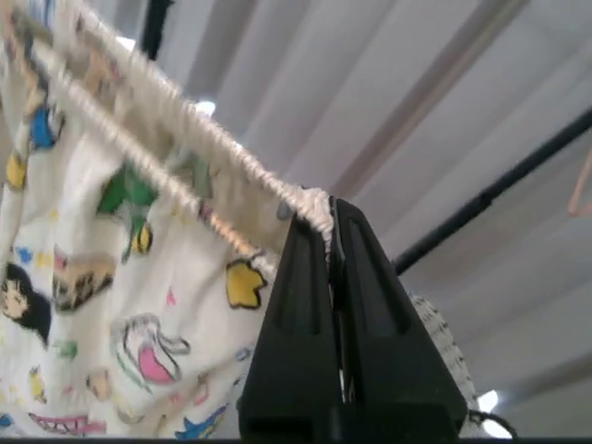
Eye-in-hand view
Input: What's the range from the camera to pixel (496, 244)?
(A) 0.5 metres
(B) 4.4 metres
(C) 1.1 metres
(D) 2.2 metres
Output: (C) 1.1 metres
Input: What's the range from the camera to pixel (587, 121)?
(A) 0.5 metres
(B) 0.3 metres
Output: (A) 0.5 metres
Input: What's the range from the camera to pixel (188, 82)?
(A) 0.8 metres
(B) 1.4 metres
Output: (B) 1.4 metres
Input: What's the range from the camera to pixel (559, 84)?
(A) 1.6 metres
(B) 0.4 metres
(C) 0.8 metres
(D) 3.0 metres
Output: (C) 0.8 metres
